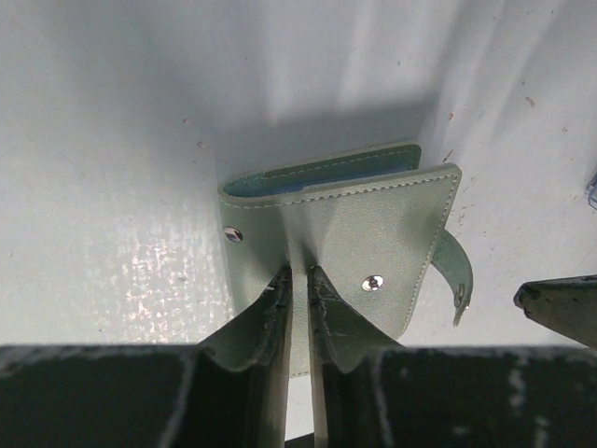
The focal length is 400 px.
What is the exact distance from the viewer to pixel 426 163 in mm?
153

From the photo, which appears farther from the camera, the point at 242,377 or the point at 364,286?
the point at 364,286

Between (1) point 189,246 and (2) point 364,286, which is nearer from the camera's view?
(1) point 189,246

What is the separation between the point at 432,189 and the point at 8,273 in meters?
0.138

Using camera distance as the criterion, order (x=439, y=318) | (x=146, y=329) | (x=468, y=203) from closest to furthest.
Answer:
(x=146, y=329)
(x=468, y=203)
(x=439, y=318)

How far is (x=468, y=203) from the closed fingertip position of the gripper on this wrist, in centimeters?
8.6

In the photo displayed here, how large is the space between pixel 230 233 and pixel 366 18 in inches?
2.98

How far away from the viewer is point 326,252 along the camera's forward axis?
0.144m

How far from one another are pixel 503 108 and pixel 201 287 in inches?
5.21

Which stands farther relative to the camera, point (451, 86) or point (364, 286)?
point (364, 286)

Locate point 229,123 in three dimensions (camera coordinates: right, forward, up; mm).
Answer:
(-20, 116, 29)

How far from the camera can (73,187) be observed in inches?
4.40

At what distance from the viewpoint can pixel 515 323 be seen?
284 mm

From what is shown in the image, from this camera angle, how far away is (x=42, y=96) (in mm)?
95

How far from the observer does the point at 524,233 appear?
211 mm

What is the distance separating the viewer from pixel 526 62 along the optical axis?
0.455 ft

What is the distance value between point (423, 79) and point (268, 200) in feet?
0.209

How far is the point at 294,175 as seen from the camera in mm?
132

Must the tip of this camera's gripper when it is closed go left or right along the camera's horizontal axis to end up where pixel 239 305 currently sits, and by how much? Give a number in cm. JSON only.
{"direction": "left", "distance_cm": 2.3}

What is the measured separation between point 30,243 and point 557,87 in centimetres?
19.0

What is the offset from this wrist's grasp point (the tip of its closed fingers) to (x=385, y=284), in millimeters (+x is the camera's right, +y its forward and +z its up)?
(36, 17, -6)

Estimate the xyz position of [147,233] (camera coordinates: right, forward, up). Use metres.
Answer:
(-0.049, 0.130, -0.003)

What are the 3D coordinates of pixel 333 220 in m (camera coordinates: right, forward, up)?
(0.012, 0.135, 0.001)

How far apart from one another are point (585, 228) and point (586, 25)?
0.135 m

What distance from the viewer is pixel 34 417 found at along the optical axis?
31 millimetres

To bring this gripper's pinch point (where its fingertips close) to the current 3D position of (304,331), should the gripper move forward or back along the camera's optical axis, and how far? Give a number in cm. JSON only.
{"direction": "forward", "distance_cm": 2.3}

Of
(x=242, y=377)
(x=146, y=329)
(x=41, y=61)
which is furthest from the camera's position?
(x=146, y=329)
